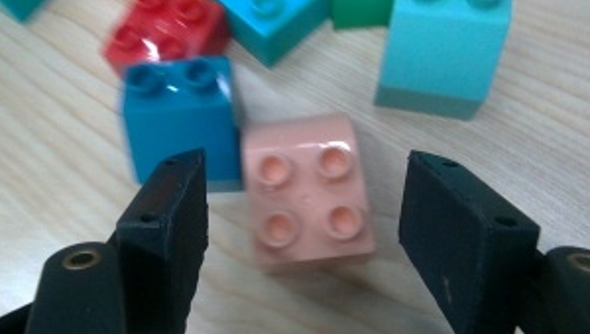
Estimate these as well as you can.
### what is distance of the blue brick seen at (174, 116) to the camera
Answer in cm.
11.7 centimeters.

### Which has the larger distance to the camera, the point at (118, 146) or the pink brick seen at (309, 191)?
The point at (118, 146).

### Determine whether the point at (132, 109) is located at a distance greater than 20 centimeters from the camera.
No.

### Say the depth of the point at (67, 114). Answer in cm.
15.0 centimeters.

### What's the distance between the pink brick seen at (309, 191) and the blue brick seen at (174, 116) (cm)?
4.3 centimeters.

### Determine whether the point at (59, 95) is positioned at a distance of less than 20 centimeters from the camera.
Yes.

